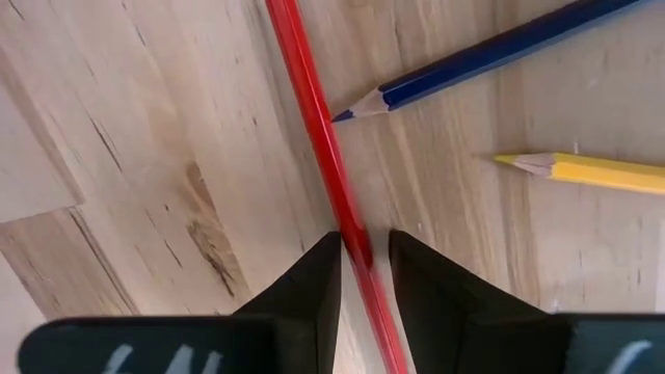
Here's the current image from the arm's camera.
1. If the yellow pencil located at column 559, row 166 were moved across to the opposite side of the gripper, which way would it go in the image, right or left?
left
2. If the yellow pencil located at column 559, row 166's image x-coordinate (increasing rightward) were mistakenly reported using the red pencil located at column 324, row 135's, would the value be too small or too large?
too small
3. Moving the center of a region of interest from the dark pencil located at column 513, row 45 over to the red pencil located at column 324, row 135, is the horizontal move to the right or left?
left
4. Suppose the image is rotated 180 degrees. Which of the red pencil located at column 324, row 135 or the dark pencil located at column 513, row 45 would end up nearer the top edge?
the red pencil
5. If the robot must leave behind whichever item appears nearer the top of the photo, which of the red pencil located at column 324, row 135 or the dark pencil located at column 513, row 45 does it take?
the red pencil
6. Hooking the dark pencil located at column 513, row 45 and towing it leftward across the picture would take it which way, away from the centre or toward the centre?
toward the centre
